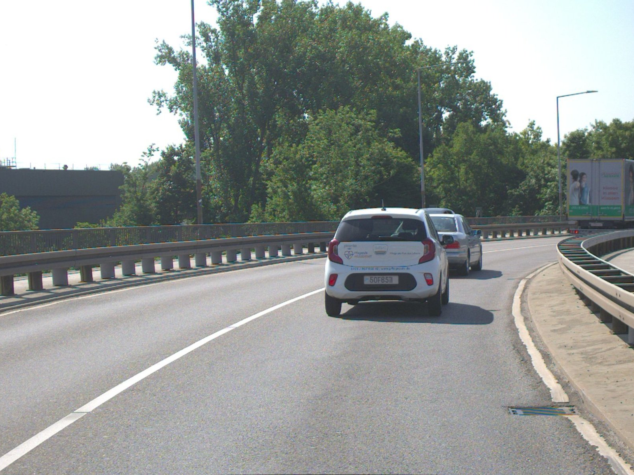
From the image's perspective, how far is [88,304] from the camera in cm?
2108

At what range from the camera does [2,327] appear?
56.4ft

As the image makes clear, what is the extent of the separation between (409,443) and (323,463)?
83cm

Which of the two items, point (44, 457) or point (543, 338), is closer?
point (44, 457)

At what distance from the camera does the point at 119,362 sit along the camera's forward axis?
43.4 ft

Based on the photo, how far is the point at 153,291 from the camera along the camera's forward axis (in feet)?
79.7

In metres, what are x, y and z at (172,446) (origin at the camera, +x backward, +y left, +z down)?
(-8.72, 0.93, 1.33)

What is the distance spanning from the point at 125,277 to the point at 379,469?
19.4m

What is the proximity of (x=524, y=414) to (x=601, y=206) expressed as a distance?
49.1 metres

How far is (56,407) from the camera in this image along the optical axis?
10320 mm

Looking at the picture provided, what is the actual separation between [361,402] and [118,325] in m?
7.26

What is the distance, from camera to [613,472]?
7.73 meters

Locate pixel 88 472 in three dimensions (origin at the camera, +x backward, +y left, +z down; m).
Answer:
(-7.85, 1.32, 1.35)

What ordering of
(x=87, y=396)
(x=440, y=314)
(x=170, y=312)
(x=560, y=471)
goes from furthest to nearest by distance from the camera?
(x=170, y=312), (x=440, y=314), (x=87, y=396), (x=560, y=471)

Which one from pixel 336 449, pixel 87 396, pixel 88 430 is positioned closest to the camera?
pixel 336 449

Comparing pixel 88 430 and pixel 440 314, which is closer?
pixel 88 430

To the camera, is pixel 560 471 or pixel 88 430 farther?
pixel 88 430

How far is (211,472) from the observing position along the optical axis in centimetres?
791

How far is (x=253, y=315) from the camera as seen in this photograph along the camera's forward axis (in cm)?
1869

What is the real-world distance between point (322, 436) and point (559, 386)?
3114 millimetres

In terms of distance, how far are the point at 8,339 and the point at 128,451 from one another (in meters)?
7.48

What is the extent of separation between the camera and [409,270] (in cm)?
1776

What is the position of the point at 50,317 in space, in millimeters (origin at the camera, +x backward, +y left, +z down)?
(-18601, 3642, 1090)
